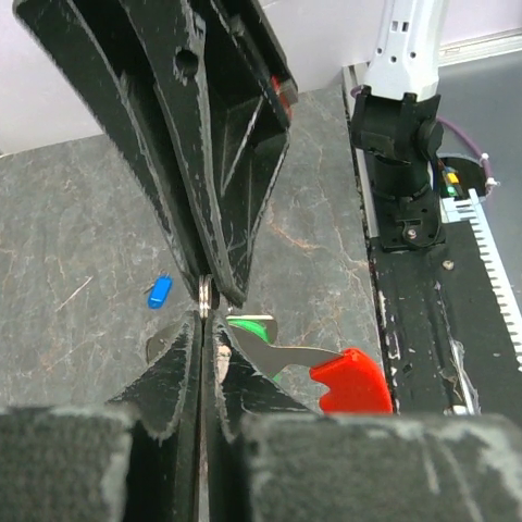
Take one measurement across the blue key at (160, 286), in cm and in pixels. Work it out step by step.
Physical size ≈ 5.1 cm
Endpoints: (151, 309), (166, 274)
Size in the image = √((166 - 151)² + (309 - 274)²) = 38 px
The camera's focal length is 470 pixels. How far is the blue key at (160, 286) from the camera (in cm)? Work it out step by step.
Distance from the camera = focal length × physical size / size in the image = 470 × 5.1 / 38 = 63.1 cm
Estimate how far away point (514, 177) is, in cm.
55.7
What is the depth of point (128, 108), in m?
0.16
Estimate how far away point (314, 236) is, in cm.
59.0
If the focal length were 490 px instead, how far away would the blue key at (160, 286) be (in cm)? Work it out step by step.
Distance from the camera = focal length × physical size / size in the image = 490 × 5.1 / 38 = 65.8 cm
